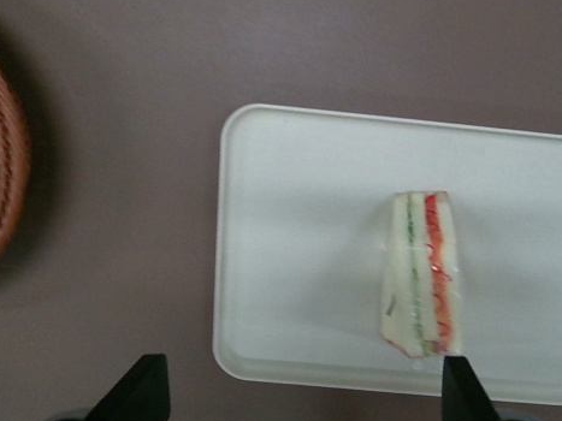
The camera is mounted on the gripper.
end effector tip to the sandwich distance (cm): 23
